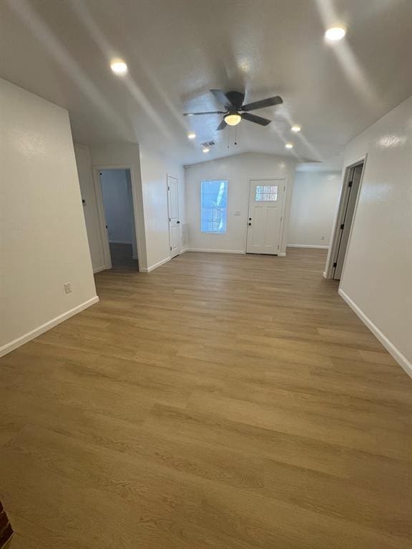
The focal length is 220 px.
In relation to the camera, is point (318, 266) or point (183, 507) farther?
point (318, 266)

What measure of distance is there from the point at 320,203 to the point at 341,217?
3.59 meters

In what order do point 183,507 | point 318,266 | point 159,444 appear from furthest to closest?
point 318,266, point 159,444, point 183,507

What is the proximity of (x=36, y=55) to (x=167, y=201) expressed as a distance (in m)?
3.75

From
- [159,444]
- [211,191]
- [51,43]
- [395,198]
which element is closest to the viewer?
[159,444]

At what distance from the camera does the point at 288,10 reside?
1418 mm

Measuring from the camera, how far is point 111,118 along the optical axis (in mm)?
3021

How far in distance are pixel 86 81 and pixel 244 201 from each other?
476 cm

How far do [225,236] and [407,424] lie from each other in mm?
5676

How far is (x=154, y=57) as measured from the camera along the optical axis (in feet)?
6.14

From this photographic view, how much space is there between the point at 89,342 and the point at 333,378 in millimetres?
2416

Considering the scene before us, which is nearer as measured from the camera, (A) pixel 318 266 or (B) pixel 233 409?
(B) pixel 233 409

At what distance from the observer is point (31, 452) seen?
134 cm

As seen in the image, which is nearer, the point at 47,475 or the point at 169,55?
the point at 47,475

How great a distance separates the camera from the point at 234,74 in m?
2.18

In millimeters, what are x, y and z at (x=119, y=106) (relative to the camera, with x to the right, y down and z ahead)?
(-1043, -2038, 2682)

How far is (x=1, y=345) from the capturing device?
217 cm

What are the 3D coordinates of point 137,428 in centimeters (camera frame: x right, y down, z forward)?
(-46, 103, 148)

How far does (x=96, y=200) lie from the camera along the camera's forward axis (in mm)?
4629

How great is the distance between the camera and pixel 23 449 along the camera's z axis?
1352 millimetres

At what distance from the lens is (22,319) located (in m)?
2.35

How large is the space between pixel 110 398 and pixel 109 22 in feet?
8.76

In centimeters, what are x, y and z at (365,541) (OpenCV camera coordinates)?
(71, 119, 98)
